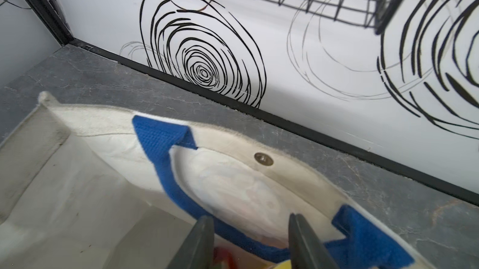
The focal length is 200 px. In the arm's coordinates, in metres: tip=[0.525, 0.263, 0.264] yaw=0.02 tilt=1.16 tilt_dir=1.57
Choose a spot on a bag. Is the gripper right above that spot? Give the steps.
Bag: pixel (87, 197)
Spot straight below the gripper: (242, 268)
Offset right in the image ≈ -0.144 m
Offset up in the image ≈ 0.037 m
Image right, in the arm's axes = (cos(yaw), sin(yaw)) = (cos(0.02), sin(0.02)) = (1.000, 0.020)
Image up, in the arm's axes = (-sin(yaw), cos(yaw)) = (-0.020, 1.000)
Move = offset right * image right + offset up * image up = -0.144 * (1.000, 0.020) + 0.037 * (-0.020, 1.000) = (-0.145, 0.034) m
Goal = tip + move = (0.525, 0.263) + (-0.145, 0.034) = (0.380, 0.297) m
Distance to move = sqrt((-0.145)^2 + 0.034^2) = 0.149 m
Lined up (within 0.02 m)? 0.149 >= 0.02, so no
